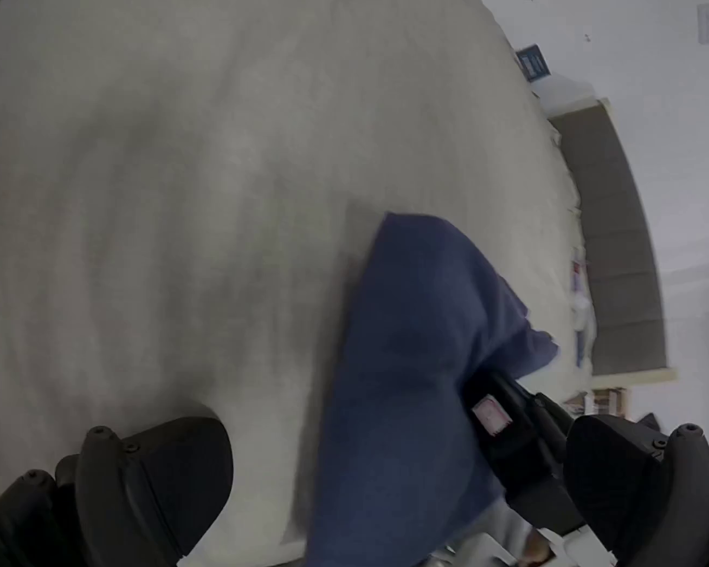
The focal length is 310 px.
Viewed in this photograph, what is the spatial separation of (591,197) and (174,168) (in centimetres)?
122.9

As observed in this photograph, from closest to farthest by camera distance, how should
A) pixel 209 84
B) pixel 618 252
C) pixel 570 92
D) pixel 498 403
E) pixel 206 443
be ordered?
pixel 206 443 → pixel 209 84 → pixel 498 403 → pixel 618 252 → pixel 570 92

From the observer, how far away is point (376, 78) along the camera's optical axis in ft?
0.529

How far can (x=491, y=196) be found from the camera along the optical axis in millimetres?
282

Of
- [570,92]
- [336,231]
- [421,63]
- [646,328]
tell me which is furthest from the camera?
[570,92]

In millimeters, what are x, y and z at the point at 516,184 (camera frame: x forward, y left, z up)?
(372, -223, 138)

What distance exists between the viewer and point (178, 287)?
8.1 centimetres

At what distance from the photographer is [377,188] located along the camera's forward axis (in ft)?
0.497

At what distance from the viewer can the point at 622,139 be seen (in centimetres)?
109.8

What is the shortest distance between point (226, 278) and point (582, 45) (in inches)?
56.48

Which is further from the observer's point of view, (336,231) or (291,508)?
(336,231)

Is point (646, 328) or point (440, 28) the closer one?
point (440, 28)

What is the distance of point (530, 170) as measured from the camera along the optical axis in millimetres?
473

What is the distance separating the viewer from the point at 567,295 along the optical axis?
63.0 centimetres

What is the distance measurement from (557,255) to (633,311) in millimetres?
461

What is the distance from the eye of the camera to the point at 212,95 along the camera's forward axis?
90 millimetres

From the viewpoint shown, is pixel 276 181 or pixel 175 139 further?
pixel 276 181

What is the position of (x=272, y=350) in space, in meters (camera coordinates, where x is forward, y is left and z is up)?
(0.103, 0.028, -0.023)

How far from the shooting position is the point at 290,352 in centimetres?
10.7

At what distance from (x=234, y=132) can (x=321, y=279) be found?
6.5 centimetres

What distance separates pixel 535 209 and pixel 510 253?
21.5cm

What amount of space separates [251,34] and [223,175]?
70mm

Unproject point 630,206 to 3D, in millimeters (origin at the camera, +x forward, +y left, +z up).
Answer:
(746, -948, 266)
